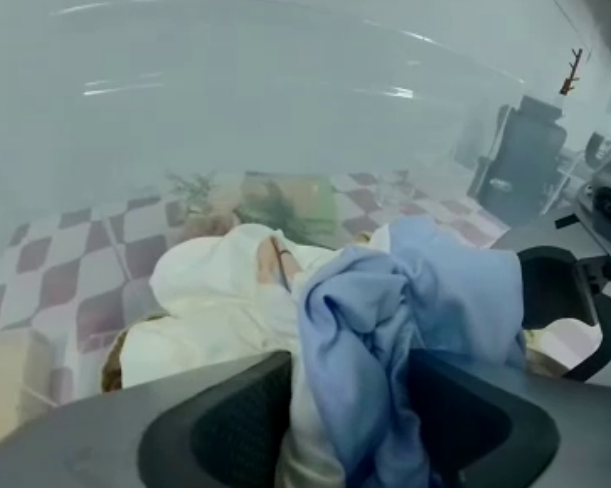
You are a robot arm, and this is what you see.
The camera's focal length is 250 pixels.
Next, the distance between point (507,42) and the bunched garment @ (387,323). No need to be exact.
102 cm
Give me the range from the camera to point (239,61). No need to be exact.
41 cm
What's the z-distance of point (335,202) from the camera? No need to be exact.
48 cm
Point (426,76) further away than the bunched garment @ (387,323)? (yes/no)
Yes
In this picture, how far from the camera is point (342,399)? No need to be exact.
7 cm
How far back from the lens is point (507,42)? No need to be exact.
52 cm
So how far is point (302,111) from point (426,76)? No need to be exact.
36 cm
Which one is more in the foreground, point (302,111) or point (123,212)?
Point (123,212)
